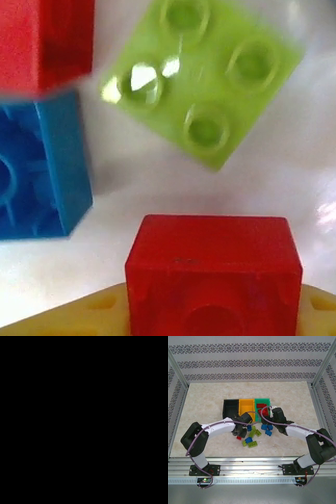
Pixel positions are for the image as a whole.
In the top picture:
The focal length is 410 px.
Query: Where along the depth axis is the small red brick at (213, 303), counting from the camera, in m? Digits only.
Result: 0.075
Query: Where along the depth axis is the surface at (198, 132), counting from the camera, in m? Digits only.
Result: 0.088
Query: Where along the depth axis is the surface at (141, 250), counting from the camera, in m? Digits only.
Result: 0.082
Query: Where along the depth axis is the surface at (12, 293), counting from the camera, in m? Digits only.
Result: 0.132
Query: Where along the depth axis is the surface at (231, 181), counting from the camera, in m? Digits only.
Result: 0.111
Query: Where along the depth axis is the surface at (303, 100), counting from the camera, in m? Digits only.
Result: 0.101
